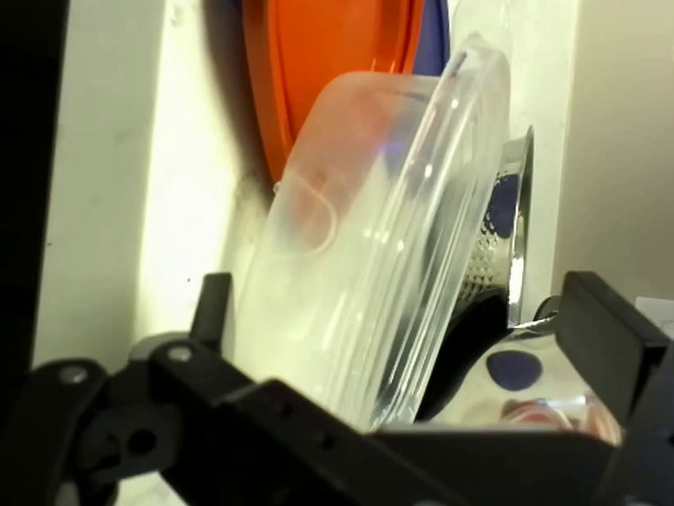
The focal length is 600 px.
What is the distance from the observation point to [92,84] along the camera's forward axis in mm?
181

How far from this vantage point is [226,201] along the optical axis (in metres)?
0.216

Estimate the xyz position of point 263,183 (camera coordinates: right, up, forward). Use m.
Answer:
(-0.030, 0.028, 0.238)

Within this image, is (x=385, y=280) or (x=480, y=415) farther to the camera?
(x=480, y=415)

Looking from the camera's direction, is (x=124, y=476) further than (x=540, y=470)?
Yes

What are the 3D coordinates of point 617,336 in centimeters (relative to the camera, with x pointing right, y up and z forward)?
(6.1, -1.8, 13.9)

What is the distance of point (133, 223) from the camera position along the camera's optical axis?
0.175 metres

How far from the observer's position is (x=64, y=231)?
0.592ft

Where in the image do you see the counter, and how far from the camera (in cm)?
(109,146), 17.8 cm

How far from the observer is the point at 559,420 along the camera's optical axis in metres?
0.356

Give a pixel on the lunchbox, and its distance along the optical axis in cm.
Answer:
(339, 285), 19.4 cm

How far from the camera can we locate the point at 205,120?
7.77 inches

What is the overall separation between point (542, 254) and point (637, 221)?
0.333ft

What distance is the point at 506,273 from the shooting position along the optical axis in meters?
0.481

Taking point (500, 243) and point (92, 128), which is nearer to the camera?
point (92, 128)

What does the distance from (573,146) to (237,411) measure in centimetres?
67.5

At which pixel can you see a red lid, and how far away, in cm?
(335, 5), 25.7 cm

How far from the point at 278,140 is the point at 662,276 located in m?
0.581

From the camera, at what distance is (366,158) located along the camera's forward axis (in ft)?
0.664

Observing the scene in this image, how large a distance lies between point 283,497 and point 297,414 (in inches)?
0.49
